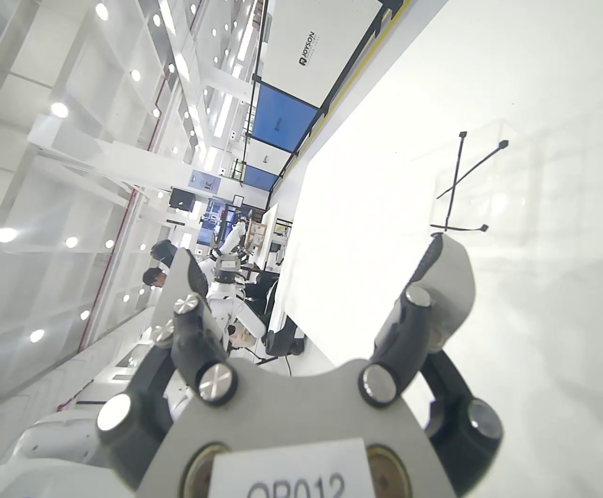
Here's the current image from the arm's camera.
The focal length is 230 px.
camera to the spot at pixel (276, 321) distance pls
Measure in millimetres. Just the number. 1829
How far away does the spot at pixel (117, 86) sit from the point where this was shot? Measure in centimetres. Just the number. 350.1
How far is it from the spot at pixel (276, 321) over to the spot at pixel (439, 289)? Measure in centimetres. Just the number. 191.1
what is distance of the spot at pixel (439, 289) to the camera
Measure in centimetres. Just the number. 8.1
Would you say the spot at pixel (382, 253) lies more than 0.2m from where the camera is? Yep
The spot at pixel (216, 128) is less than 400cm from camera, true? Nope
